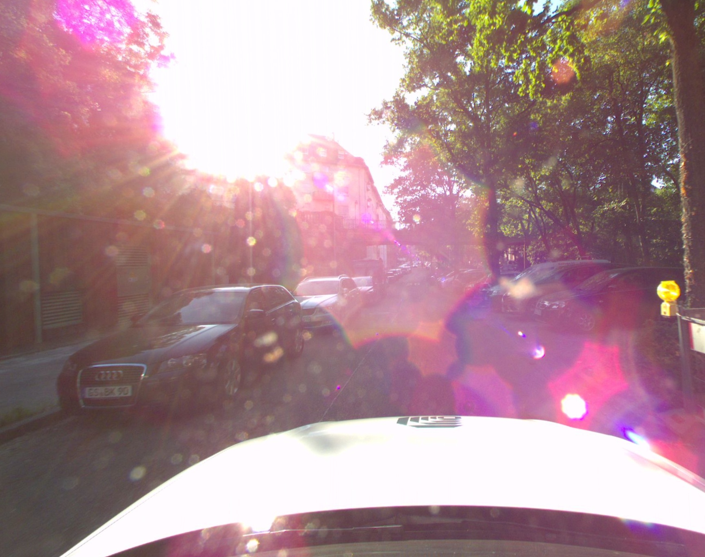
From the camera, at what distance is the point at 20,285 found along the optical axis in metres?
9.27

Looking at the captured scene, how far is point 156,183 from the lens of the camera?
26.6 metres

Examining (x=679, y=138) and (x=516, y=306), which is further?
(x=516, y=306)

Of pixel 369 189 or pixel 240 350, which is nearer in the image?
pixel 240 350

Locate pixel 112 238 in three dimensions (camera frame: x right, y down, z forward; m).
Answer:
(-6.07, -1.06, 11.60)

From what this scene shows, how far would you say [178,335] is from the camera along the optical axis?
501 cm

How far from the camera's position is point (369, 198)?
7097 cm

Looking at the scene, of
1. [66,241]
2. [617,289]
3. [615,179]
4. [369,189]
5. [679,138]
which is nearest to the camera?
[679,138]

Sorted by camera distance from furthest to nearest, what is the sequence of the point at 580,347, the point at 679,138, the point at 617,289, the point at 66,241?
the point at 66,241, the point at 617,289, the point at 580,347, the point at 679,138

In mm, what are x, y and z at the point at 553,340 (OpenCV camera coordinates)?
(4252, 1301, 7720)

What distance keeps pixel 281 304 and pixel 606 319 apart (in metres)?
7.04

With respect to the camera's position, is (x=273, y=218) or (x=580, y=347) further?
(x=273, y=218)

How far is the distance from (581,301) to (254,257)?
1593cm

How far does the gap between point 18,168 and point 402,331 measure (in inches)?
545

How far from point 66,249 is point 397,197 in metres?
19.6

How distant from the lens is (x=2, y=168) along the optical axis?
1797 centimetres

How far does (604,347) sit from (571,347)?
2273 mm

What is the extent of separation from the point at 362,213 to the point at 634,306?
5520 cm

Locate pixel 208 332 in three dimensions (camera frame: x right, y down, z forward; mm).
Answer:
(-1686, 638, 5235)

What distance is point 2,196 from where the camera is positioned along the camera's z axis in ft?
59.5

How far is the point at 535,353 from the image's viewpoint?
6.73 metres

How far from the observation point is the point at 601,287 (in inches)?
325

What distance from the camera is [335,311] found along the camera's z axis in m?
10.5
